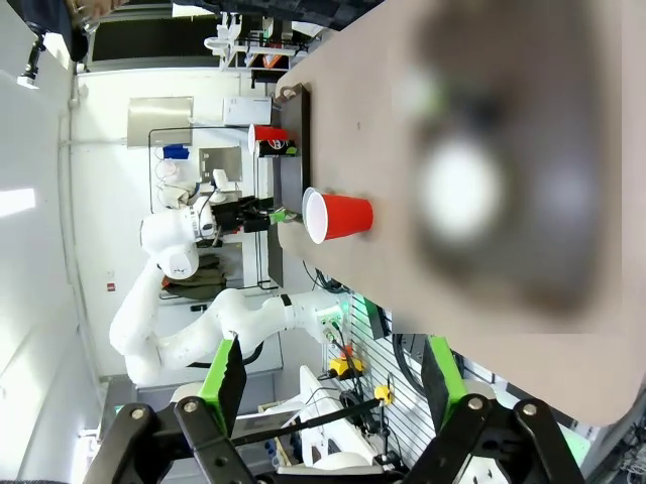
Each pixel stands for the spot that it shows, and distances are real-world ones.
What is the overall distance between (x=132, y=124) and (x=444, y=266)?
4.485 meters

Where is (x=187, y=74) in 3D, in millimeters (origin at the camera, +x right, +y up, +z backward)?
(-1767, 2205, -4006)

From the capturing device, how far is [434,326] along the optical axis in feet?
1.821

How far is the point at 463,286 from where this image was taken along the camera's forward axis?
488 millimetres

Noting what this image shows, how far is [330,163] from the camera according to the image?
85.8cm

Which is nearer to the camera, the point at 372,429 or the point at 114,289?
the point at 372,429

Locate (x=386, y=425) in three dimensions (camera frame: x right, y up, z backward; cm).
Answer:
(16.9, -51.2, -97.8)

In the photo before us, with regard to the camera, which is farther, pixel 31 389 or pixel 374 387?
pixel 31 389

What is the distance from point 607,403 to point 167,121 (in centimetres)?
470.3

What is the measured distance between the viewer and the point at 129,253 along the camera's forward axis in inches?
162.84

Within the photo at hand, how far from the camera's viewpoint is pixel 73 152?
3.638m

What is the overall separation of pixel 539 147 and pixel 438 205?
195 mm

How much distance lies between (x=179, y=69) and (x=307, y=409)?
4.303m

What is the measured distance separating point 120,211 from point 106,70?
1846mm

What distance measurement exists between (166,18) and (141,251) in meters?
3.076

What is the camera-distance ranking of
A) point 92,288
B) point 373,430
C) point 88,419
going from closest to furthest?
point 373,430
point 88,419
point 92,288

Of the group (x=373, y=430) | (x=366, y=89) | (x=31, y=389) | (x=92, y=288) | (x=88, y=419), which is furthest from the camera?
(x=92, y=288)

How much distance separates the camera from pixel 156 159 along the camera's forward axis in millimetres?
4050

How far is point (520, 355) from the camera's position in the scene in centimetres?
39.8

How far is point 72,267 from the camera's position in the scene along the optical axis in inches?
143.21

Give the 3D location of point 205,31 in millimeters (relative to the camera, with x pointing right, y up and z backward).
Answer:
(-1604, 2853, -4022)

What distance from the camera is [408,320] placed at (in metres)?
0.624

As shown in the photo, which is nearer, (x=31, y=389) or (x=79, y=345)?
(x=31, y=389)
